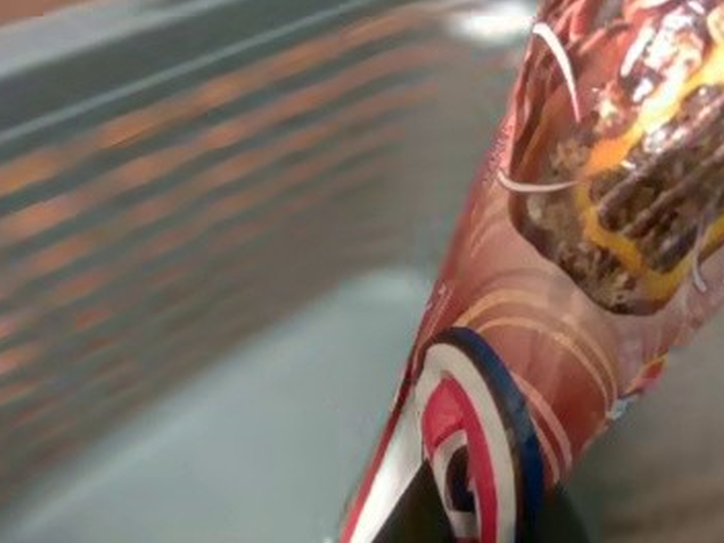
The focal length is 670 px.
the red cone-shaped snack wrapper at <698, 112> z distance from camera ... 7.0 cm
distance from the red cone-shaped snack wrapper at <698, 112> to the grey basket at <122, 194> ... 22.2 cm
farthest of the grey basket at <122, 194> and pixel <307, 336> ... Pixel <307, 336>
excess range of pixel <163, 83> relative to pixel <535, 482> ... 15.5 cm
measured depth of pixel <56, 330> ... 28.6 cm
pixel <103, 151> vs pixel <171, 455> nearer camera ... Pixel <103, 151>
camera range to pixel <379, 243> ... 41.9 cm
